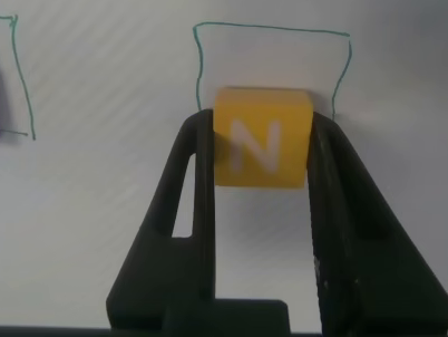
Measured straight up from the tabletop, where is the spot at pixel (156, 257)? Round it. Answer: ~0.06 meters
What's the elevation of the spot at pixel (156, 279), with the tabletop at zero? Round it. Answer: ~0.07 meters
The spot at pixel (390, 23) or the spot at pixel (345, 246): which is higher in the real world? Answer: the spot at pixel (345, 246)
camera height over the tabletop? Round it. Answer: ~0.12 meters
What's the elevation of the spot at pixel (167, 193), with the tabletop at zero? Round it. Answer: ~0.04 meters
